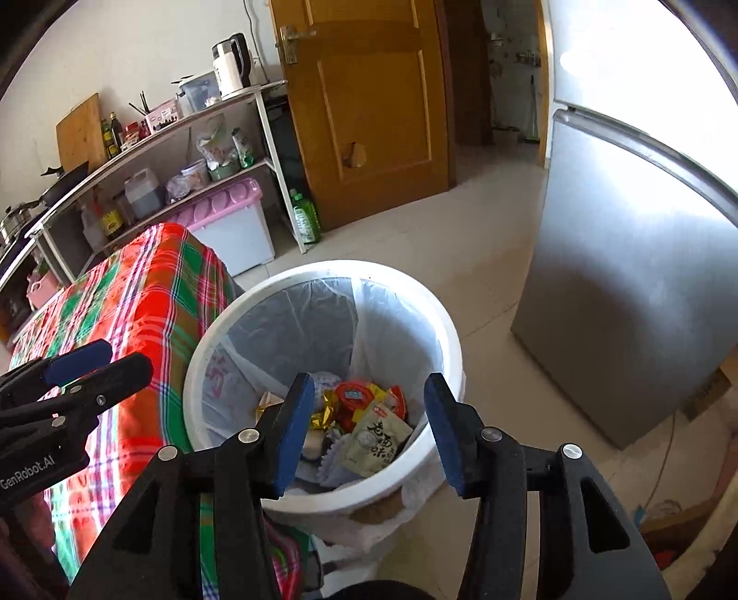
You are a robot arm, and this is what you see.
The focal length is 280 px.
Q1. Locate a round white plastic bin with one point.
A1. x=455, y=364

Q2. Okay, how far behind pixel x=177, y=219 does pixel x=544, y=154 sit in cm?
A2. 68.6 cm

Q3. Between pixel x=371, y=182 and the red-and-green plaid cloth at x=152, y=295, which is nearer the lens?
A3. the red-and-green plaid cloth at x=152, y=295

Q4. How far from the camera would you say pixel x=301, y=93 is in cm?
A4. 85.5 cm

